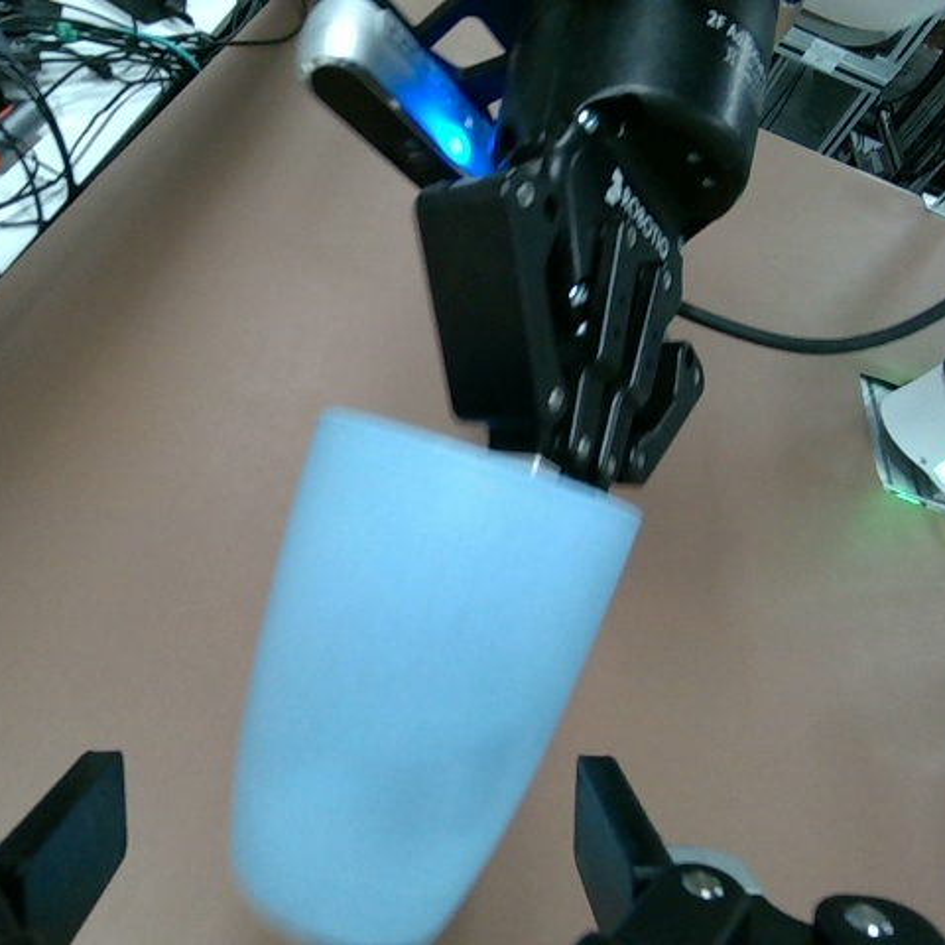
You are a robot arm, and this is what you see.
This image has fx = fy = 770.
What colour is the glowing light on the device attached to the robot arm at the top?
Bright blue
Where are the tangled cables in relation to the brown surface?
They are on a white surface beside it, at the upper left.
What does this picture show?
A black robotic gripper holds a light blue cup above a brown surface, with another gripper's fingers at the bottom edge and cables in the background.
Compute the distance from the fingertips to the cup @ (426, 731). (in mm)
18 millimetres.
